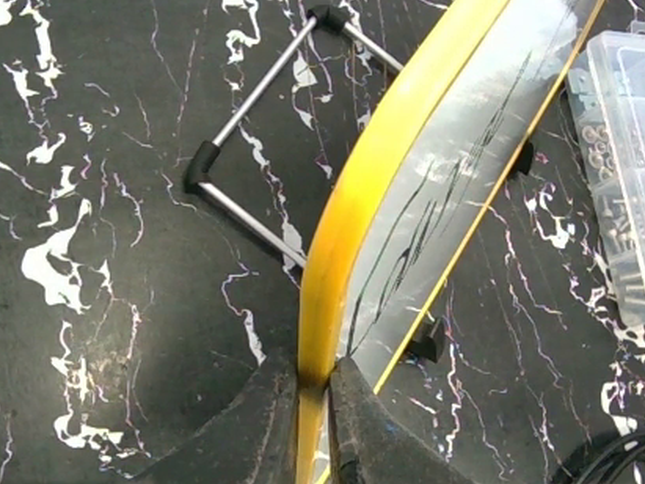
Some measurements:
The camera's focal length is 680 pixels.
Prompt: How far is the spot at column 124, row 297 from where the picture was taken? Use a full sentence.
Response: In this image, the depth of the spot at column 124, row 297 is roughly 33.8 cm.

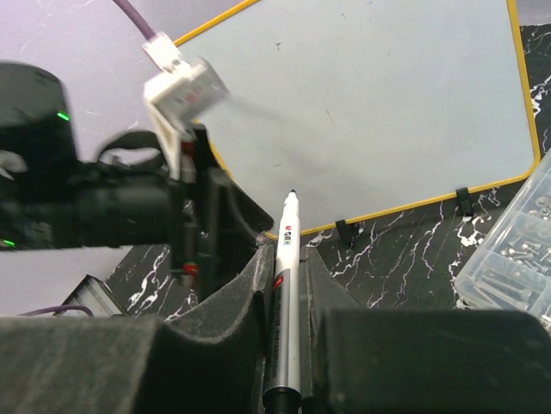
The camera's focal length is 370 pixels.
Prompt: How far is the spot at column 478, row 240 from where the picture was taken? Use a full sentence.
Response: In this image, the depth of the spot at column 478, row 240 is roughly 39.4 cm.

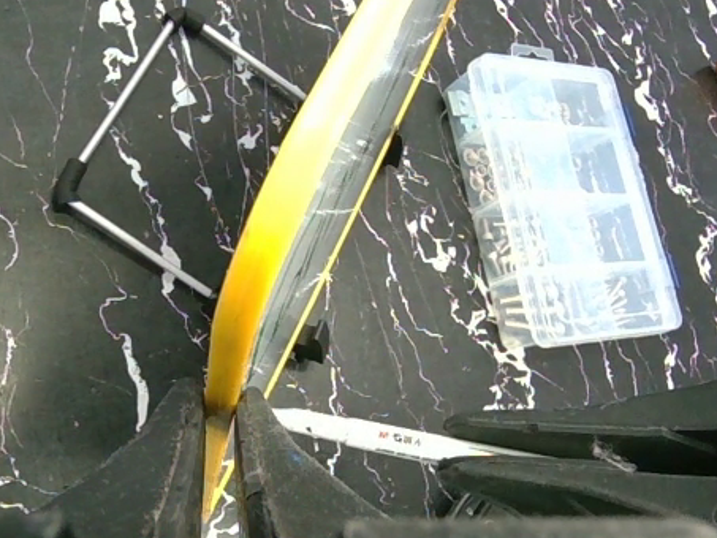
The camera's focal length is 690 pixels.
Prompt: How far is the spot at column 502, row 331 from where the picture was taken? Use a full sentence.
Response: In this image, the depth of the spot at column 502, row 331 is roughly 48.3 cm.

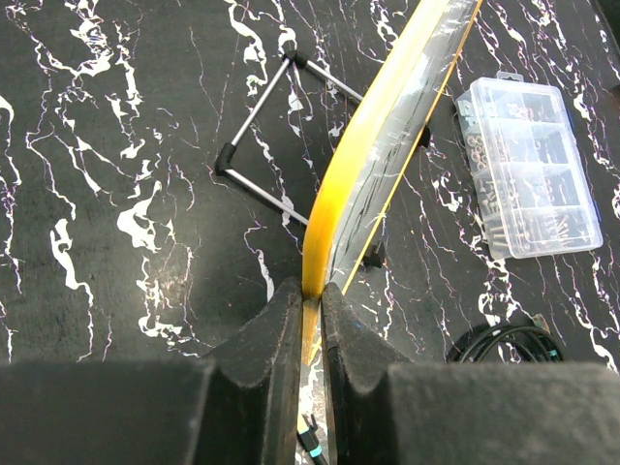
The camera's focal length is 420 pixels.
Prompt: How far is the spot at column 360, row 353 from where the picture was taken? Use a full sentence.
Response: In this image, the depth of the spot at column 360, row 353 is roughly 8.1 cm.

